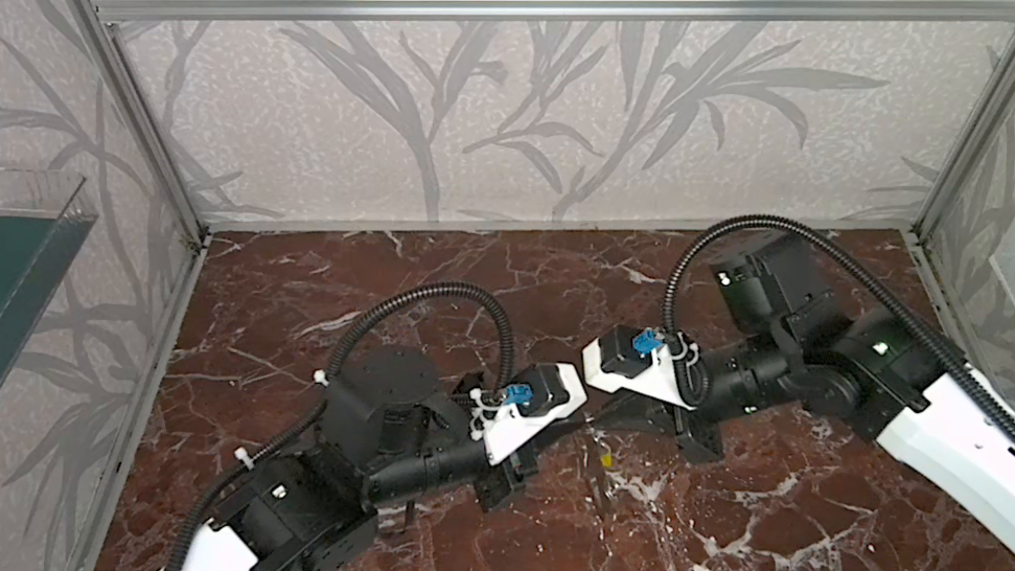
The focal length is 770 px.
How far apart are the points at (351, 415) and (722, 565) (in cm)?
57.7
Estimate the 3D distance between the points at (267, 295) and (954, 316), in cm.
105.0
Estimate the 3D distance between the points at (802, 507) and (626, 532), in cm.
22.1
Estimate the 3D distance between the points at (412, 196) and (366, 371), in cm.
75.8
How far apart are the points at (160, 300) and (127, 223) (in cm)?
14.7
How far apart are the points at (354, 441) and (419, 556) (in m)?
0.453
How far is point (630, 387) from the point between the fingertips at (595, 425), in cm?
10.7
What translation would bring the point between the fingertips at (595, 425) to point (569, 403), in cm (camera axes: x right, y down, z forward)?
-3.0, -3.7, -12.8
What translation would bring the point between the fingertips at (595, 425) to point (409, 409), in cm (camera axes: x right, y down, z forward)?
-13.8, -3.8, -16.5
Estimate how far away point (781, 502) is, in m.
0.946
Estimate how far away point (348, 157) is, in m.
1.176
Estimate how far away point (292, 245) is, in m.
1.225
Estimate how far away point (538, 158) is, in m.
1.181
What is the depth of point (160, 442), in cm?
99.7
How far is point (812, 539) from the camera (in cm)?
92.4
